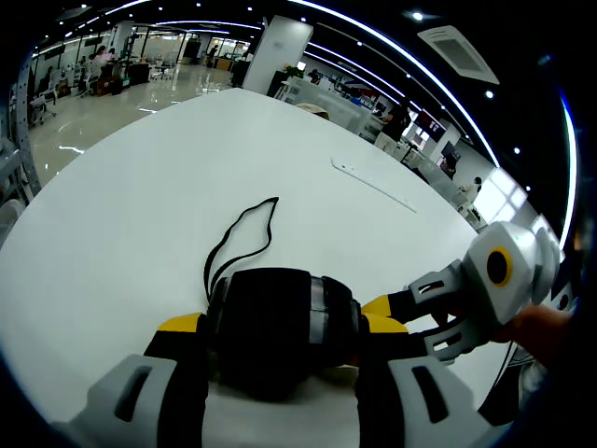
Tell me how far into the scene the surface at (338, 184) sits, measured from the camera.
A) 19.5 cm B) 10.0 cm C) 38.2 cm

C

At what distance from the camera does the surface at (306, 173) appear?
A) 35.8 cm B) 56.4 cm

A

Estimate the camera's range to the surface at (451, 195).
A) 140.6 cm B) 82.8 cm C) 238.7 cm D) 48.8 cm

A

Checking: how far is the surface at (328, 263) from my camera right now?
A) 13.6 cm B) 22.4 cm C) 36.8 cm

B

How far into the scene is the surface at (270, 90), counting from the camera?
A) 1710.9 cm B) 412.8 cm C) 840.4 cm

B

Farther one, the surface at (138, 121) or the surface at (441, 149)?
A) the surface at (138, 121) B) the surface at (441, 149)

B

